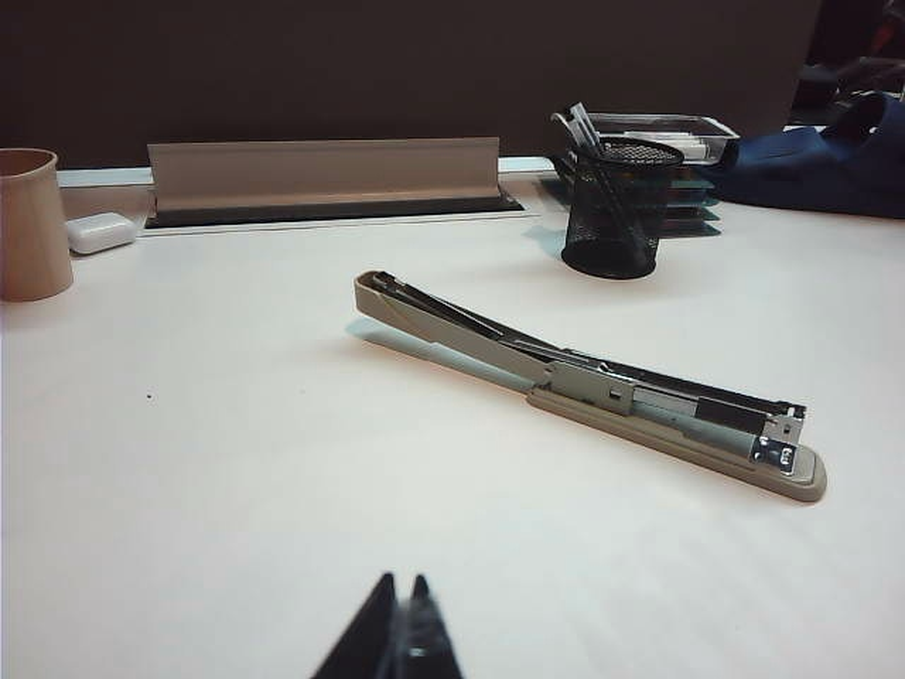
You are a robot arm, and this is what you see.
Does the stapler at (593,389) lie left or right of the jaws?
[1] right
[2] left
1
What is the remaining forward travel for the fingers to reach the stapler at (593,389)?
[1] 12.8 centimetres
[2] 24.3 centimetres
2
